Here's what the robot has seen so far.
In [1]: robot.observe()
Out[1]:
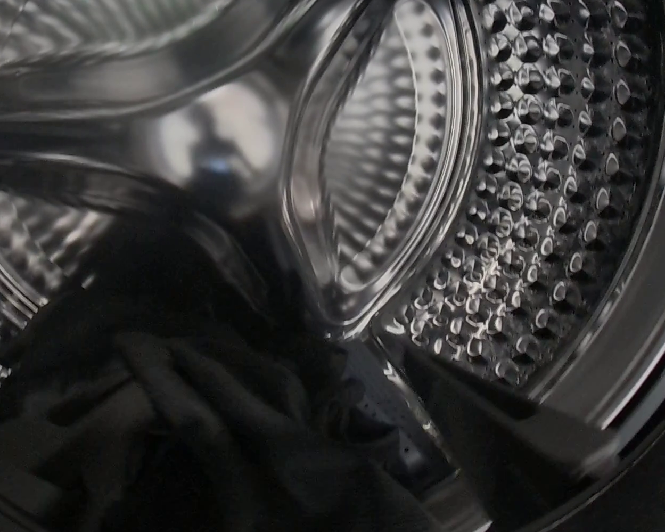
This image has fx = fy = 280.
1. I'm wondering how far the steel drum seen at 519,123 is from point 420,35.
0.125 meters
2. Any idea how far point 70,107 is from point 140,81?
0.049 meters
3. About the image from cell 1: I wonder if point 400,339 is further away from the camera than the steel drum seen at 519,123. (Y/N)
Y
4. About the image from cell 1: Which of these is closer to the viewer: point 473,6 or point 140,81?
point 140,81
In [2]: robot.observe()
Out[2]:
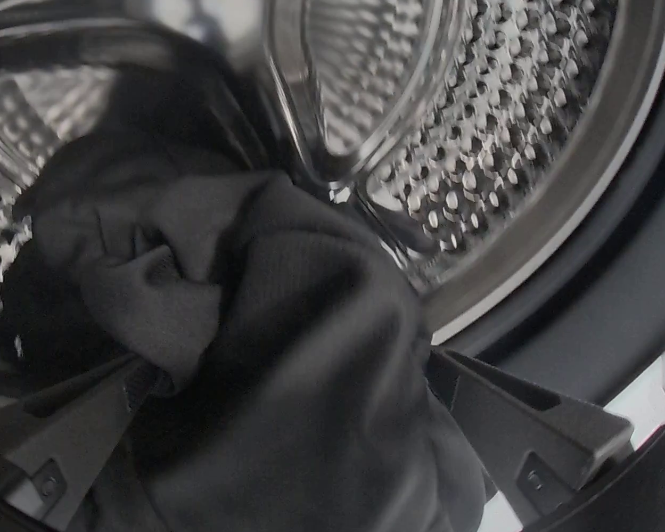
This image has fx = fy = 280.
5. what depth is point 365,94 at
0.279 meters
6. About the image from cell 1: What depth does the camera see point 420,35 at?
0.207 meters
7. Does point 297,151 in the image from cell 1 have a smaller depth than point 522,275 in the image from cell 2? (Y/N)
N
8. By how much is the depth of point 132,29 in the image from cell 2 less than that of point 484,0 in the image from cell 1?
0.055 meters
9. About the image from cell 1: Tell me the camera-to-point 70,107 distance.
0.097 meters
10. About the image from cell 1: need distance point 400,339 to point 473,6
0.338 meters
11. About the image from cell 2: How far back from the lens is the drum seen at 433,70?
0.265 meters
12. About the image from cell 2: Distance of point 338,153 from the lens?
0.309 meters
